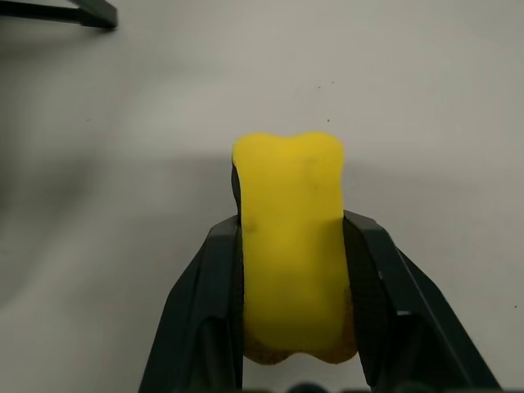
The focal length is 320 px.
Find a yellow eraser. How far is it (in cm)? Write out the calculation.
Position in the image: (291, 246)
Edges: (286, 137), (301, 353)
Apparent span = √((301 − 286)² + (353 − 137)²) = 217 px
Actual span ≈ 6.3 cm
Depth = focal length × actual span ÷ apparent span = 320 × 6.3 ÷ 217 = 9.3 cm
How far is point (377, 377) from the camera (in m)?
0.068
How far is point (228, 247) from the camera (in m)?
0.074
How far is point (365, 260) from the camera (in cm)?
7.1
